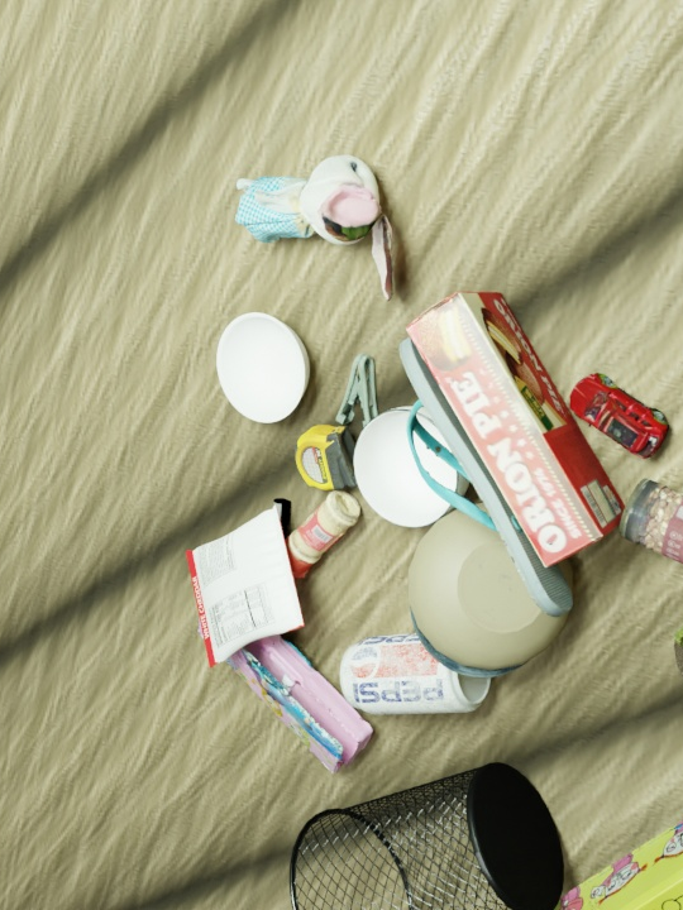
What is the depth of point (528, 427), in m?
0.966
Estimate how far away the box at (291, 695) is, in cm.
124.6
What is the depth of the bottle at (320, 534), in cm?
118.8
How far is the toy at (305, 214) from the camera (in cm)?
108.7
